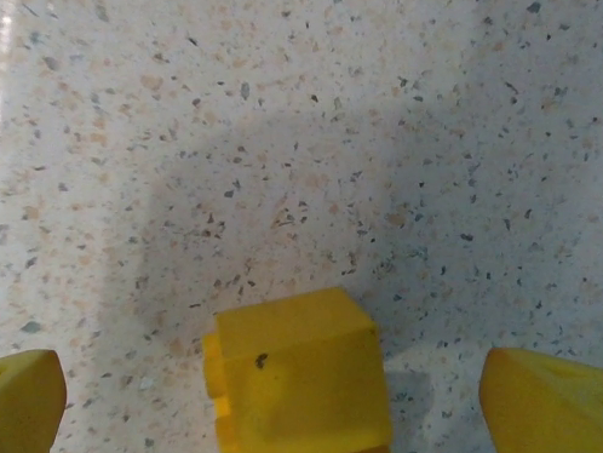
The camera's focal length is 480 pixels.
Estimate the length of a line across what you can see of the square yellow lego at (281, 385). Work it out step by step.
True size ≈ 4.5 cm
Opposite edges: (214, 401), (382, 363)
Apparent size = sqrt((382 - 214)^2 + (401 - 363)^2) = 172 px
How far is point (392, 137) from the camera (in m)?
0.141
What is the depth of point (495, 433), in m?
0.089
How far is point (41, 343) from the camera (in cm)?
13.3
